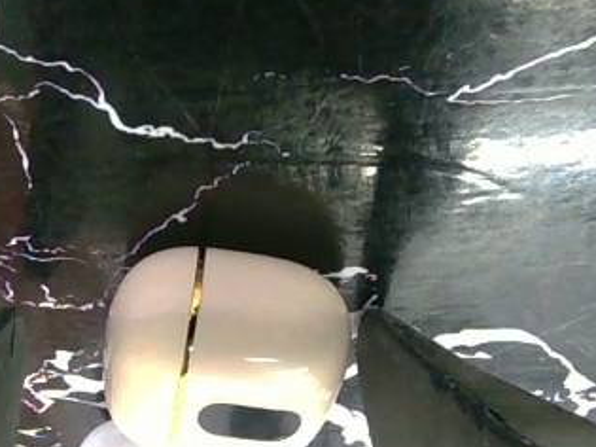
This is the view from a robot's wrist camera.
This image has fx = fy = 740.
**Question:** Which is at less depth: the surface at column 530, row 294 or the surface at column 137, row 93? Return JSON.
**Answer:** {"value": "surface at column 137, row 93"}

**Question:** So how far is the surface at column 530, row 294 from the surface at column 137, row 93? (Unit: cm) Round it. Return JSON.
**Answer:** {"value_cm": 8}

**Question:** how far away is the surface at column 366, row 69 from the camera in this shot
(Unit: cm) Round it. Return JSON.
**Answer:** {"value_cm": 11}

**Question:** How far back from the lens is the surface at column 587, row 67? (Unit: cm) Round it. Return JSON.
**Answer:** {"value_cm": 11}

